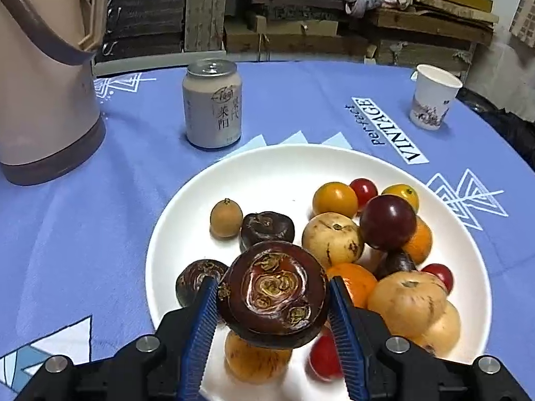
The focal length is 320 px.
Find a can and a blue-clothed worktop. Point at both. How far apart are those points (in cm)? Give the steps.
Can: pixel (212, 104), depth ≈ 31.0 cm
Blue-clothed worktop: pixel (30, 245), depth ≈ 23.2 cm
Difference in the image plane ≈ 21.7 cm
Depth difference = 31.0 - 23.2 = 7.8 cm
Total distance = √(difference in the image plane² + depth difference²) = √(21.7² + 7.8²) = 23.1 cm
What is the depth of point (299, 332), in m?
0.100
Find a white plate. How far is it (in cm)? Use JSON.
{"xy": [273, 173], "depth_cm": 29.5}
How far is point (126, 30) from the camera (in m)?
1.035
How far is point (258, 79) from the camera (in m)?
0.493
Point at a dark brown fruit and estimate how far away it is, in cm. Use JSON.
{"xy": [274, 295], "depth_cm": 10.6}
